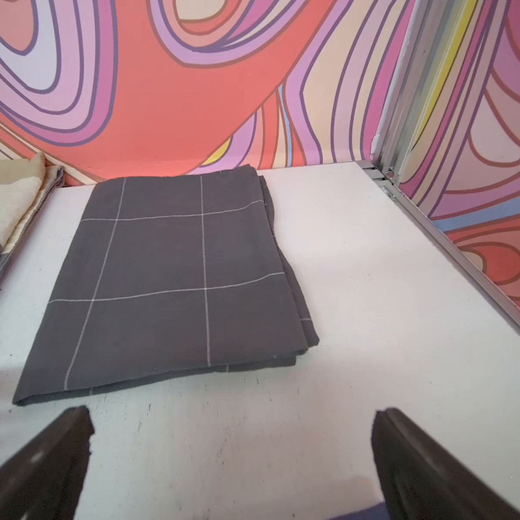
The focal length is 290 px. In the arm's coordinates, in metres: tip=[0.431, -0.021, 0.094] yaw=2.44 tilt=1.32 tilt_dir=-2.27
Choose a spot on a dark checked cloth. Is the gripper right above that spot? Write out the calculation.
Dark checked cloth: at (178, 297)
Spot straight below the gripper: (241, 496)
Gap right in the image ≈ -0.051 m
Gap up in the image ≈ 0.116 m
Image right, in the arm's axes = (cos(yaw), sin(yaw)) = (cos(2.44), sin(2.44)) = (-0.764, 0.645)
Image up, in the arm's axes = (-sin(yaw), cos(yaw)) = (-0.645, -0.764)
Move = gap right * image right + gap up * image up = -0.051 * (-0.764, 0.645) + 0.116 * (-0.645, -0.764) = (-0.036, -0.122) m
New position = tip + move = (0.431, -0.021) + (-0.036, -0.122) = (0.395, -0.143) m
Length of the move = sqrt((-0.036)^2 + (-0.122)^2) = 0.127 m
Lined up (within 0.02 m)? 0.127 >= 0.02, so no
